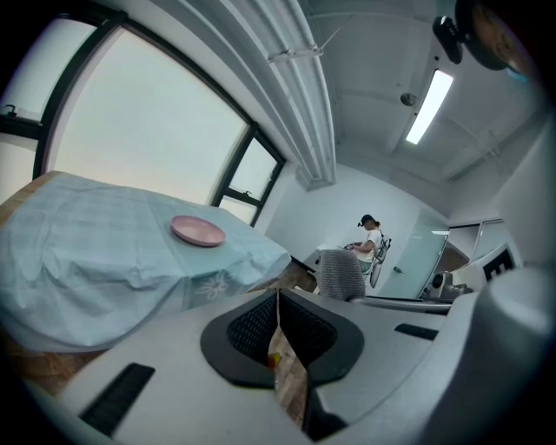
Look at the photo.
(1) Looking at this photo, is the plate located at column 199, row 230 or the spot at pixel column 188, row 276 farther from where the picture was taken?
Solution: the plate located at column 199, row 230
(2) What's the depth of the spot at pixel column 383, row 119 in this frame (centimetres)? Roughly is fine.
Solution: 150 cm
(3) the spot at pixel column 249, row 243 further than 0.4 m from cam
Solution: yes
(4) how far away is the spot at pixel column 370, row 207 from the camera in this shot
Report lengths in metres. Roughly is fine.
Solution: 2.33 m
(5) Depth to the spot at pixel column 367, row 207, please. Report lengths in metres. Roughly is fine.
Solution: 2.36 m
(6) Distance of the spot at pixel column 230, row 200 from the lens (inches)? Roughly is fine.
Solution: 67 in
